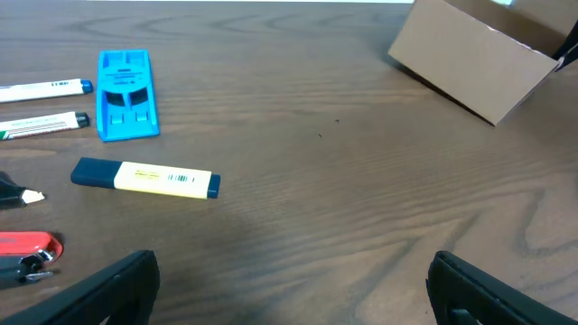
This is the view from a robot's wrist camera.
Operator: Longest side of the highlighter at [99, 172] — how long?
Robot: about 11.5 cm
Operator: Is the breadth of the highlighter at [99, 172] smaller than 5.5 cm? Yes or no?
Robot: yes
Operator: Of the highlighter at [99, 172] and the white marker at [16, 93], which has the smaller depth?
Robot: the highlighter
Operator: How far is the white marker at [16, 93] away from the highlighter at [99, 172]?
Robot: about 15.2 cm
